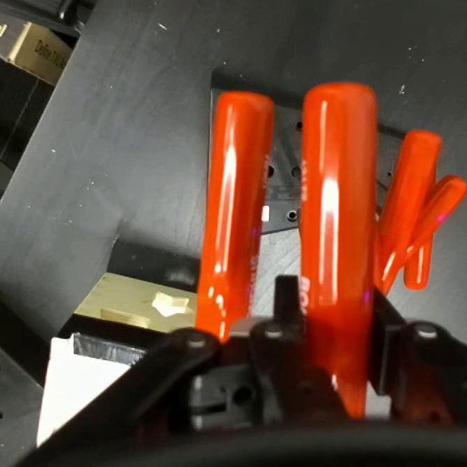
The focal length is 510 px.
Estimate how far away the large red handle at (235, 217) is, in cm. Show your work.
Real size ≈ 1.9 cm
Endpoints: (206, 214), (261, 220)
Size in the image = √((261 − 206)² + (220 − 214)²) = 55 px
Distance = focal length × real size ÷ size in the image = 510 × 1.9 ÷ 55 = 17.6 cm
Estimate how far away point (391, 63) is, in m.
0.445
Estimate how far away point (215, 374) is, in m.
0.118
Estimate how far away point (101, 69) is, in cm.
45.6
